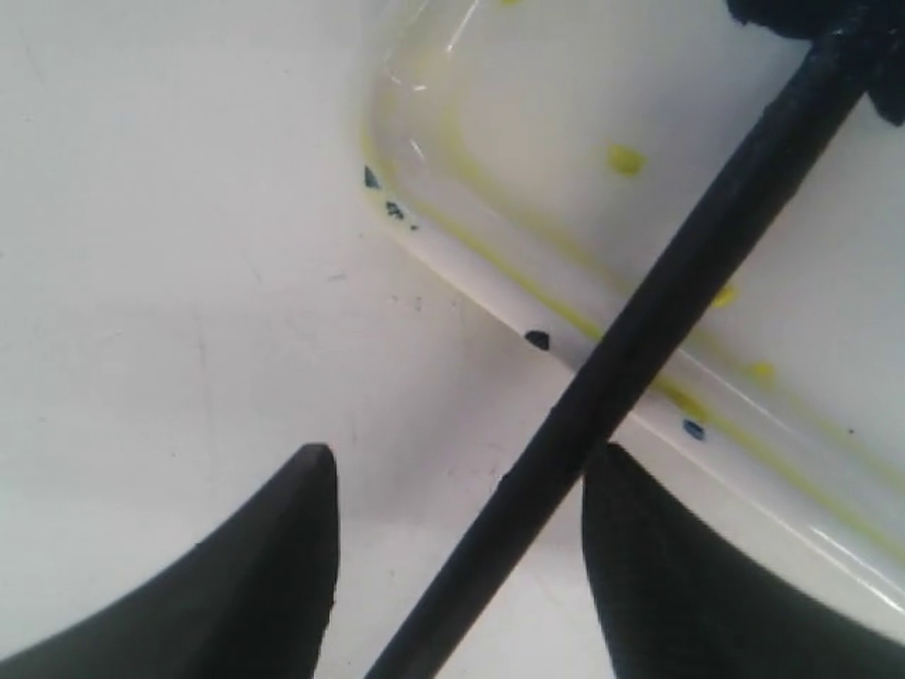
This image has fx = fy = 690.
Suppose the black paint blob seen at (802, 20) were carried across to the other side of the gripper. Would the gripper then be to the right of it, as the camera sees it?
yes
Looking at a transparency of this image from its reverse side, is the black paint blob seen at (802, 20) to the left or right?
left
